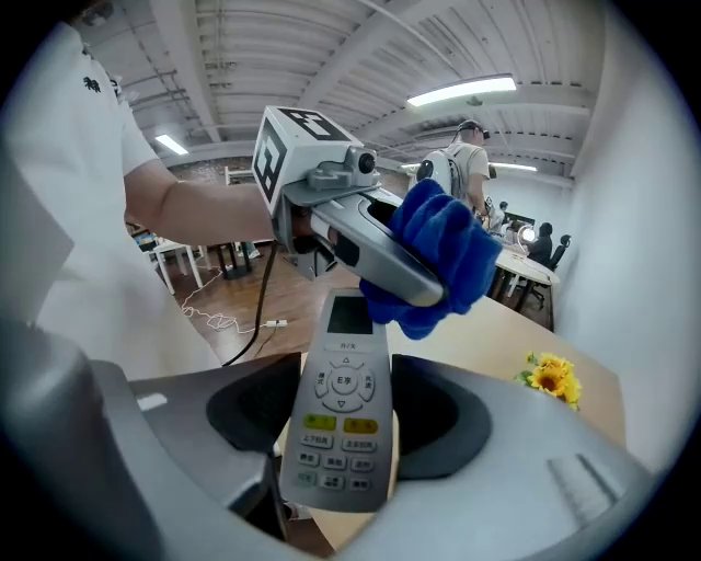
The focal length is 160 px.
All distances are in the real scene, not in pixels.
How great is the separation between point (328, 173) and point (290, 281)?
7.478 feet

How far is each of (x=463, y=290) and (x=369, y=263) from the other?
0.059 metres

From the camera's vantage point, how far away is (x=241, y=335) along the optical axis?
1330 millimetres

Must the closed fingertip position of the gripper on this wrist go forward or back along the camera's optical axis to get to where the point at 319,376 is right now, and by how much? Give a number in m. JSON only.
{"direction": "back", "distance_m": 0.025}

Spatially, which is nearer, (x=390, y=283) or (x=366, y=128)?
(x=390, y=283)

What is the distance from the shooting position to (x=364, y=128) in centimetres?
306.1

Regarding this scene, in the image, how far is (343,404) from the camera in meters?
0.069

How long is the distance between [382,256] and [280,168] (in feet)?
0.307

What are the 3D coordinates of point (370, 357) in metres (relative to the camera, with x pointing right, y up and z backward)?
(0.013, -0.049, -0.090)

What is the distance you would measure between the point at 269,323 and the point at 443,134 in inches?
178.89

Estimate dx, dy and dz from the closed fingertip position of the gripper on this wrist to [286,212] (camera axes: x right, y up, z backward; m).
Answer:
(-0.039, 0.099, -0.006)

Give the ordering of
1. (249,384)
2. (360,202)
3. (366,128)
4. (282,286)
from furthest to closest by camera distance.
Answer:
(366,128)
(282,286)
(360,202)
(249,384)

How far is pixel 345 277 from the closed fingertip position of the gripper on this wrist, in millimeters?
2284

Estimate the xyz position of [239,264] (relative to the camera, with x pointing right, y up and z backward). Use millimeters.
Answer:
(-2000, 188, -2703)

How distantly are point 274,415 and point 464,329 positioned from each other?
644mm

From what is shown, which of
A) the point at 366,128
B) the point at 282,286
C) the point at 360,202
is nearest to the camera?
the point at 360,202

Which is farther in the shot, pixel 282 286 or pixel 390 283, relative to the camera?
pixel 282 286

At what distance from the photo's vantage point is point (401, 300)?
0.323 ft

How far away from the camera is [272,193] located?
4.56 inches

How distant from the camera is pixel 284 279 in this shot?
2267 millimetres

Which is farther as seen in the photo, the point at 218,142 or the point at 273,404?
the point at 218,142

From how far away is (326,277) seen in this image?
237.0cm

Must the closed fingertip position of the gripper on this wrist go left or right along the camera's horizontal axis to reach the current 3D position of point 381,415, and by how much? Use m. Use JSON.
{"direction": "right", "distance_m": 0.023}

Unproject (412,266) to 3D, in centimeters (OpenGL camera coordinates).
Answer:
(3.4, 0.4, -8.5)

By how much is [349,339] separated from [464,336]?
0.567 meters

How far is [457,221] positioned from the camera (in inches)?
2.99

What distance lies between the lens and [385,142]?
3673 millimetres
